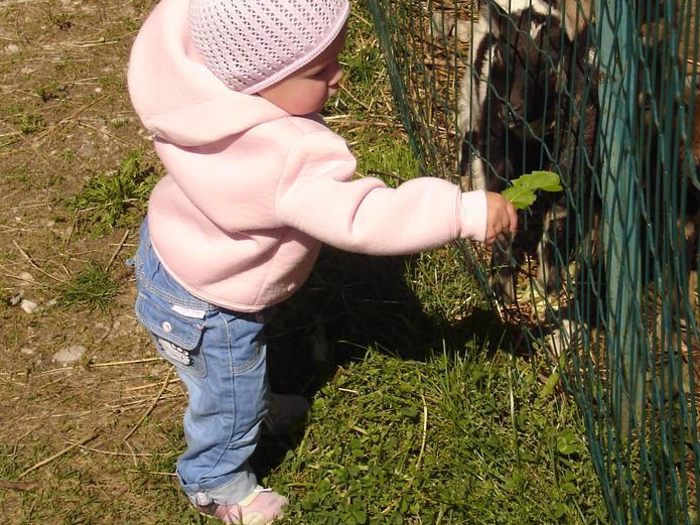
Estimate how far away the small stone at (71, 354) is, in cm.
367.6
